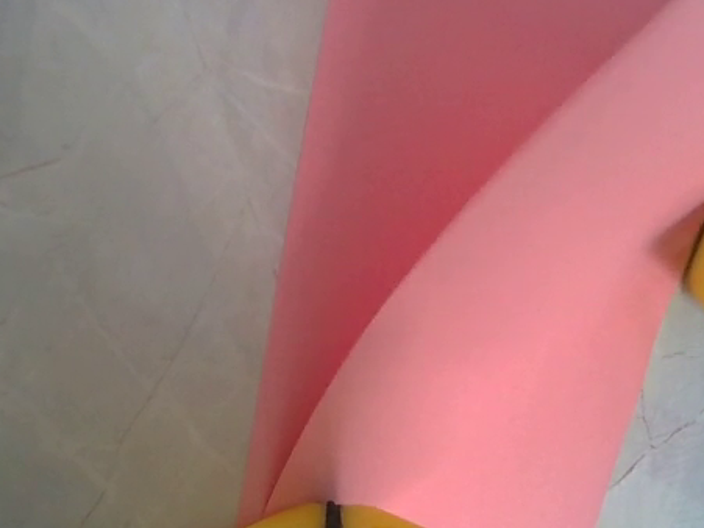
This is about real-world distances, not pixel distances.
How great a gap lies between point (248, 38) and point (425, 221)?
3.5 centimetres

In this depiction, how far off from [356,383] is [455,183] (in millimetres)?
32

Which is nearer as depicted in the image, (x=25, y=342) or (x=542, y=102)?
(x=25, y=342)

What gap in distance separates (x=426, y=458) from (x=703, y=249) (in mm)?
63

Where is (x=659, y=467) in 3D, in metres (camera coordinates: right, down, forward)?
(0.085, 0.056, 0.168)

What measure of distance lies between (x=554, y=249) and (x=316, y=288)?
0.161 feet

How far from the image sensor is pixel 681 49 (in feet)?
0.380

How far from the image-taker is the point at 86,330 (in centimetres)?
6.2

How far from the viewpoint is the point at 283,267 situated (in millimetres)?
75

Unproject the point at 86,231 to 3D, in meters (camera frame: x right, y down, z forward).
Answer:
(-0.026, -0.003, 0.060)

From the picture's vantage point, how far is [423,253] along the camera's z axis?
0.291 feet

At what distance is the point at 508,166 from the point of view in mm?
95

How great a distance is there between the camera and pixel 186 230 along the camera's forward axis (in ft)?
0.218

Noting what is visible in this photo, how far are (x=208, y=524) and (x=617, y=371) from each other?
97 mm

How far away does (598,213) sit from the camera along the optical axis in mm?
113

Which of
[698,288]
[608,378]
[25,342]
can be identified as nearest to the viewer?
[25,342]

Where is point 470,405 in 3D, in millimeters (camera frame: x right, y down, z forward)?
(20, 24, 104)

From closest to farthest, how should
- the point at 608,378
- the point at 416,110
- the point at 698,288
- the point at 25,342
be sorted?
the point at 25,342 → the point at 416,110 → the point at 698,288 → the point at 608,378

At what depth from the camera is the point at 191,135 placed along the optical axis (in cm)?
6.4

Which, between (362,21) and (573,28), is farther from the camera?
(573,28)

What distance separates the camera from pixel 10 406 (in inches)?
2.32

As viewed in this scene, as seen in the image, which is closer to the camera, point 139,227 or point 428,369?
point 139,227

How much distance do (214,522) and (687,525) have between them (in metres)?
0.180
